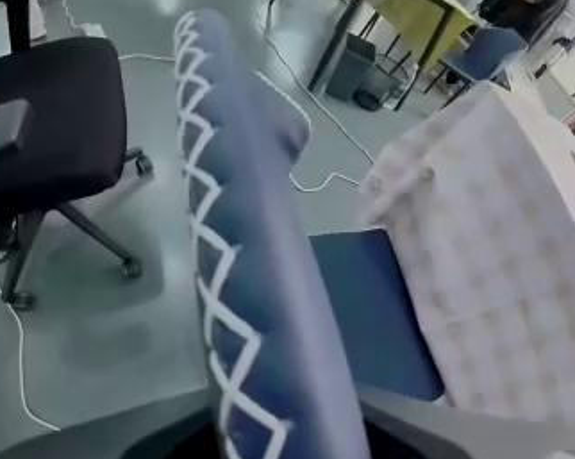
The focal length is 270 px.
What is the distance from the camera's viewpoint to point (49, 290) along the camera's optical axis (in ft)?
2.194

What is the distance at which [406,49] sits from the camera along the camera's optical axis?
6.406 feet

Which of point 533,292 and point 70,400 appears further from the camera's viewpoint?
point 70,400

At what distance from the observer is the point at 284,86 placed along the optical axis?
4.636 feet

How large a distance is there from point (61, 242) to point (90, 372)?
0.432 m

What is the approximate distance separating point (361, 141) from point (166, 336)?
4.191 ft

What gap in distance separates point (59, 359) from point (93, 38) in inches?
35.95

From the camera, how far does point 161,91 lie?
1151mm

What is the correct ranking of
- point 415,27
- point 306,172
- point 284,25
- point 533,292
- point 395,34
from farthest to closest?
point 395,34, point 284,25, point 415,27, point 306,172, point 533,292

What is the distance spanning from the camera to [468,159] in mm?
484

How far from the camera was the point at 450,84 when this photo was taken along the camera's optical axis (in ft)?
7.372

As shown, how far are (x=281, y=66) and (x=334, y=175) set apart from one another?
819 millimetres

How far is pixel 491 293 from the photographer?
468mm

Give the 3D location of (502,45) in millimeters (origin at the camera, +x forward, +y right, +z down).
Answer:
(1286, 1367, -1210)

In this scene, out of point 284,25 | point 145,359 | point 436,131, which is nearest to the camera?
point 436,131

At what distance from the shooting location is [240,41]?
1.522 metres

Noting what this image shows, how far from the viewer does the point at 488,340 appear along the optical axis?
1.519 ft

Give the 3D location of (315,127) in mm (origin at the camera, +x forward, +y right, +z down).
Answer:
(1327, 139, -517)

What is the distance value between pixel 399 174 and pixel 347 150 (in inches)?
28.38

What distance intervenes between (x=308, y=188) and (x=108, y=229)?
2.560ft

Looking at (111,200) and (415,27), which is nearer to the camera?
(111,200)

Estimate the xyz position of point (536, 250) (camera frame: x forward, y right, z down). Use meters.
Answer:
(0.382, 0.448, 0.031)

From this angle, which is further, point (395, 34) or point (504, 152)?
point (395, 34)
